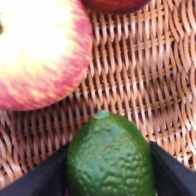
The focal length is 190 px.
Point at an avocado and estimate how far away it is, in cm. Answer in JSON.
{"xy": [109, 164], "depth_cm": 8.3}
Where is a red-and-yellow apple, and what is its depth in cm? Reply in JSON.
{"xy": [24, 55], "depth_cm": 7.4}
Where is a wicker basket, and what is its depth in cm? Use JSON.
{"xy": [175, 84], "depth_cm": 14.7}
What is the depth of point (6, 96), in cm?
8.0
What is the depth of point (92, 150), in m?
0.09
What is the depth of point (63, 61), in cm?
8.2
